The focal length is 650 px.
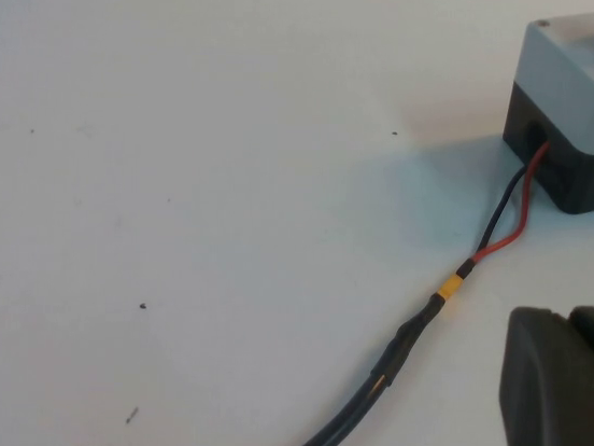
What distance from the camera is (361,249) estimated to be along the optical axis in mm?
304

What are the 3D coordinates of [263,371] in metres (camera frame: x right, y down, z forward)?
(-0.013, 0.059, 0.259)

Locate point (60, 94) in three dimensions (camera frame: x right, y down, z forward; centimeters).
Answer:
(-14.8, -8.1, 41.4)

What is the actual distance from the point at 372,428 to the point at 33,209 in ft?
0.68

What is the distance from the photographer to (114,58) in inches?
17.42

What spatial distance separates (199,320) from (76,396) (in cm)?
5.6

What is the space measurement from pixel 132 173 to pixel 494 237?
7.50 inches

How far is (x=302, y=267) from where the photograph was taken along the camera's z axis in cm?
29.7

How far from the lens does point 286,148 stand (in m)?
0.36

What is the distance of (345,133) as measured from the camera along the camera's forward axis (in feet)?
1.22

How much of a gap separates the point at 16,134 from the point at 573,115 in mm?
301

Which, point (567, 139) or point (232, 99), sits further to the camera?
point (232, 99)

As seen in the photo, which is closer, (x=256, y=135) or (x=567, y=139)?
(x=567, y=139)

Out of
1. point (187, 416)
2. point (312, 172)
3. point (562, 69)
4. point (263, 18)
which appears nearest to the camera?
point (187, 416)

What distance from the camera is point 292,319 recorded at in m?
0.28

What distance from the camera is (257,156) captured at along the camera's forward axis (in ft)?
1.18

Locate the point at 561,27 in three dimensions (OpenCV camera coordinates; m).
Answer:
(0.127, -0.094, 0.313)

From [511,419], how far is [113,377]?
7.38 inches

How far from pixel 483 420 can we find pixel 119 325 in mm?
151

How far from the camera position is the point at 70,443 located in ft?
0.79

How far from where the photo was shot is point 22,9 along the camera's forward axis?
0.50 meters

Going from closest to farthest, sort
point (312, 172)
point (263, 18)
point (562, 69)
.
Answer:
point (562, 69), point (312, 172), point (263, 18)
